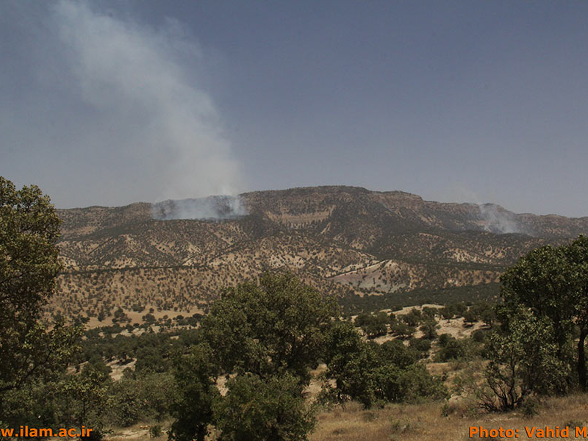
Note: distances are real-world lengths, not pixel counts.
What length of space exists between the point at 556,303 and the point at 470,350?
21.7 ft

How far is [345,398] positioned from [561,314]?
16071 mm

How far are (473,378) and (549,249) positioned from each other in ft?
28.7

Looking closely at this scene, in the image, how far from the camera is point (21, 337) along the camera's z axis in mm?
13394

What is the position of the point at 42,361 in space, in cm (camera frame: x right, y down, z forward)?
(-947, 535, 1355)

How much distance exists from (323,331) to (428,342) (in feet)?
99.8

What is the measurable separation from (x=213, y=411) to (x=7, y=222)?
11046mm

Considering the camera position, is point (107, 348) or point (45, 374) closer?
point (45, 374)

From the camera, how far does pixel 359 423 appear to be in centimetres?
2029

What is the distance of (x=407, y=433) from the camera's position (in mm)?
16566

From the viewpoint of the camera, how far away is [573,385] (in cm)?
2038

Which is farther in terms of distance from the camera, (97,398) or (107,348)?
(107,348)

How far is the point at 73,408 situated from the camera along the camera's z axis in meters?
31.2

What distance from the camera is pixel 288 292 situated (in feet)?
87.1

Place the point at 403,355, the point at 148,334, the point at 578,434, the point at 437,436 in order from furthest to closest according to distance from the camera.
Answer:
1. the point at 148,334
2. the point at 403,355
3. the point at 437,436
4. the point at 578,434

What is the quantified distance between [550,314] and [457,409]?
299 inches

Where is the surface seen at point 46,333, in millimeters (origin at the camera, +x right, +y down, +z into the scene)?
(-9314, 4262, 13517)

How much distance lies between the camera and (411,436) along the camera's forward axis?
1590 centimetres

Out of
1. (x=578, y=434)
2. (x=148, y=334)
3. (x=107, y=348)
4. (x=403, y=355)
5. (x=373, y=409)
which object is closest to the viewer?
(x=578, y=434)

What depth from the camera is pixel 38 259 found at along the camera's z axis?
504 inches

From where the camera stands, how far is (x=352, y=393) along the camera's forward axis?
2689 cm

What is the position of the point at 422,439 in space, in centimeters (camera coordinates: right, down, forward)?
(548, 934, 1509)

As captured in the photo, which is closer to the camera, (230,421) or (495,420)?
(230,421)
